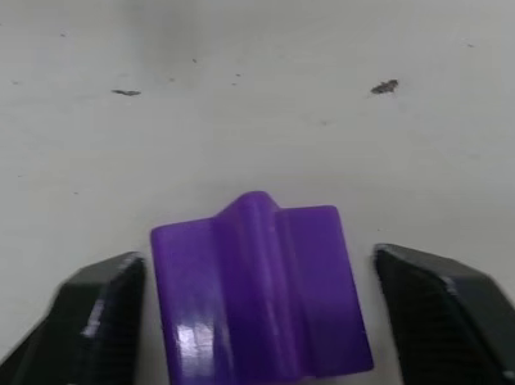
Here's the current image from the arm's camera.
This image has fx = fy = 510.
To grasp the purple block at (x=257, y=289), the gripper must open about 3.5 centimeters.
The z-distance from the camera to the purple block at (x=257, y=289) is 8.3 centimeters.
